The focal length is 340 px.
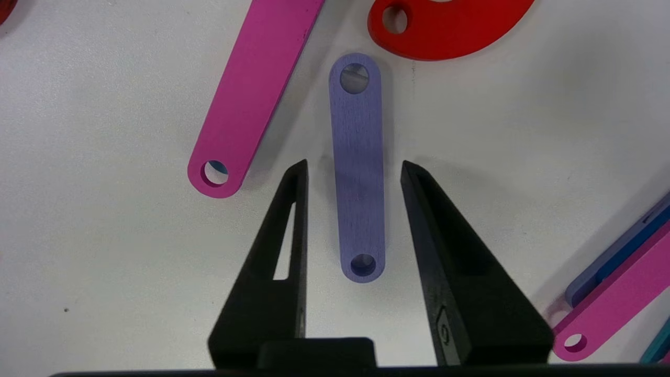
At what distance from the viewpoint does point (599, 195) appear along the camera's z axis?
136 mm

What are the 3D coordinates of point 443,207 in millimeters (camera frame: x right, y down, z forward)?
(32, 6, 98)

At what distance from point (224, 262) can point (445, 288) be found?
0.097 m

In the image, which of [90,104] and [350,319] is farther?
[350,319]

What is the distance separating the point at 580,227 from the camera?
13.9 cm

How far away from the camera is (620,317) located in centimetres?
13.8

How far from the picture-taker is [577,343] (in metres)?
0.146

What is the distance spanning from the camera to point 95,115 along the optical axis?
12.5 centimetres

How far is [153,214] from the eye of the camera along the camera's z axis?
0.135 metres

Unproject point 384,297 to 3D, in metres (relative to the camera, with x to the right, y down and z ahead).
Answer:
(0.023, 0.049, 0.147)

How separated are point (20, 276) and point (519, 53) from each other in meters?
0.218

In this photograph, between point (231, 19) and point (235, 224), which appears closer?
point (231, 19)

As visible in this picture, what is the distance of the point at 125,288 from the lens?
144 millimetres

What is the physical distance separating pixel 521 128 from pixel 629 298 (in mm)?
84

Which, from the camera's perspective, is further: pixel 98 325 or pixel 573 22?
pixel 98 325

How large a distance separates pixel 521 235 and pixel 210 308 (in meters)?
0.137

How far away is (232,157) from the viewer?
0.400ft

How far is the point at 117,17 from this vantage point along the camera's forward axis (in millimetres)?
115

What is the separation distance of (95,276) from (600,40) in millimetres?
218

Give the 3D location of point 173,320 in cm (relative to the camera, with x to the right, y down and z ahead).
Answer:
(-7.0, 6.0, 14.9)

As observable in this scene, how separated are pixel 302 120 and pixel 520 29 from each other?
8.4cm
